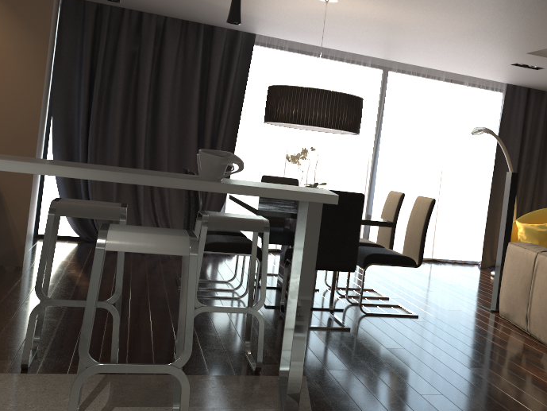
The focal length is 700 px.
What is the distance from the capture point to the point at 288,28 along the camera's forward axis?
7.29 meters

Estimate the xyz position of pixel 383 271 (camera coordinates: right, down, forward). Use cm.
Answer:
(125, 76, 798)

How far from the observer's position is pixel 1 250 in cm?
622

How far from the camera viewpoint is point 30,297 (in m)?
5.13

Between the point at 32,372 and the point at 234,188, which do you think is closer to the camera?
the point at 234,188

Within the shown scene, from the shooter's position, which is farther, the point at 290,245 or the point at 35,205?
the point at 35,205

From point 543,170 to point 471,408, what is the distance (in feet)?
21.9

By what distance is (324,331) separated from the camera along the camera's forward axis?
15.8 feet

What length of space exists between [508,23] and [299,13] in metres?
1.96

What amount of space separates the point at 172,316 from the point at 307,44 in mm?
4657

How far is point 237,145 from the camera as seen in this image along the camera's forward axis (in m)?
8.44

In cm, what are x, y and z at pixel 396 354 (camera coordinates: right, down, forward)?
(77, 94, 437)

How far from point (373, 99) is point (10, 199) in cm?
449

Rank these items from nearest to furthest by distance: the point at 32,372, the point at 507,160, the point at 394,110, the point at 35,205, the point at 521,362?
the point at 32,372 → the point at 521,362 → the point at 35,205 → the point at 507,160 → the point at 394,110

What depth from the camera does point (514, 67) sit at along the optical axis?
25.0ft

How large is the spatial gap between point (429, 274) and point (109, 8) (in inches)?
180

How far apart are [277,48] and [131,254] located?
117 inches

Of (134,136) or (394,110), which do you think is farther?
(394,110)

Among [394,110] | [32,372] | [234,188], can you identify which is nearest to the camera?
[234,188]

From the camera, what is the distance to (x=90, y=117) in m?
7.92

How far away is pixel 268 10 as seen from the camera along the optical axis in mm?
6573

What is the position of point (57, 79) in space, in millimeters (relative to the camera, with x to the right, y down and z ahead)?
(-2204, -1312, 7726)

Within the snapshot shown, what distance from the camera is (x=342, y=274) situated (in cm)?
745
